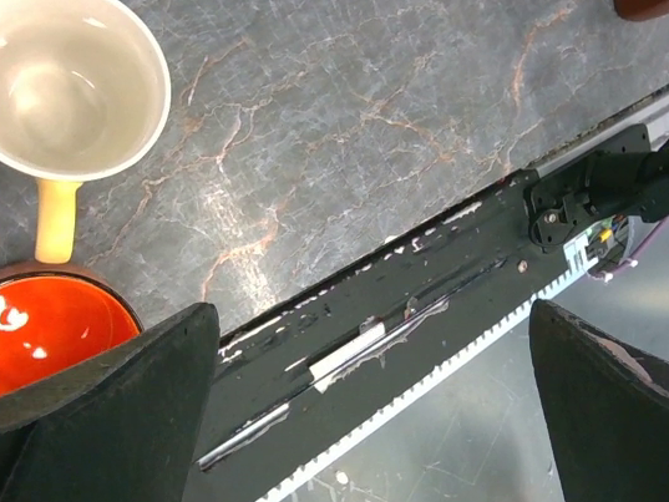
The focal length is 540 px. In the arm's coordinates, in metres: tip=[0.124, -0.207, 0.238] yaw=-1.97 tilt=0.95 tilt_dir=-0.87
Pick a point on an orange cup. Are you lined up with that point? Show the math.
Orange cup: at (41, 318)
Going straight down, the gripper lands at: (180, 256)
Offset right in the picture ≈ -0.078 m
Offset up in the picture ≈ -0.029 m
Picture right, in the arm's axes = (cos(yaw), sin(yaw)) = (cos(-1.97), sin(-1.97)) = (-0.389, -0.921)
Picture up, in the arm's axes = (-sin(yaw), cos(yaw)) = (0.921, -0.389)
Move = offset right × picture right + offset up × picture up = -0.078 × (-0.389, -0.921) + (-0.029) × (0.921, -0.389) = (0.004, 0.083) m
Goal = tip + move = (0.124, -0.207) + (0.004, 0.083) = (0.128, -0.124) m
Length of the move = √(0.004² + 0.083²) = 0.083 m
Lined up (within 0.02 m)? 0.083 ≥ 0.02, so no
